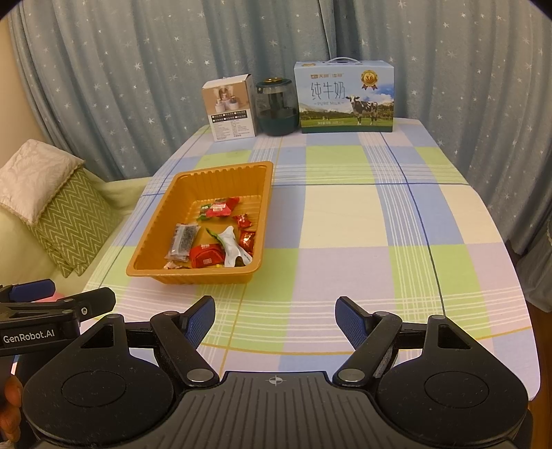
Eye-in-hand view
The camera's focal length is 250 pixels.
What's the z-distance of pixel (470, 92) from the camera? -> 0.643 m
Report the point-to-point distance between pixel (328, 244) and pixel (115, 240). -> 0.459 m
Is pixel (476, 244) or pixel (479, 156) the nearer one? -> pixel (476, 244)
What is the Euclidean distance between pixel (479, 156) and pixel (291, 302)? -> 1.163 m
In the actual world, pixel (470, 125) is how far from pixel (476, 244)? -> 0.757 m
Tell which is farther away: pixel (328, 244) or pixel (291, 302). -> pixel (328, 244)
Pixel (115, 240) vs pixel (470, 125), which is nearer the lens? -> pixel (115, 240)
